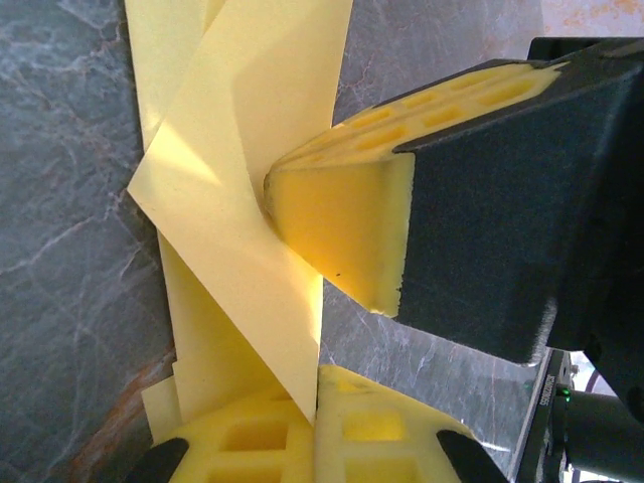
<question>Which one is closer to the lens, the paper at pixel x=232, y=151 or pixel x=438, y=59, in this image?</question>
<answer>The paper at pixel x=232, y=151 is nearer the lens.</answer>
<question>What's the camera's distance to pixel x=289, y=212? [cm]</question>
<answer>Roughly 9 centimetres.</answer>
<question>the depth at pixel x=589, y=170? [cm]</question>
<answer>6 centimetres, roughly.</answer>
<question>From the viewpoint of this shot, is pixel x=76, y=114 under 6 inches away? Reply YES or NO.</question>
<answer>YES</answer>
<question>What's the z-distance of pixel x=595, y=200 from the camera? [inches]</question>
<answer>I'd say 3 inches.</answer>
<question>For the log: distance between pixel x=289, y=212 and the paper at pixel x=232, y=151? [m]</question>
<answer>About 0.02 metres apart.</answer>
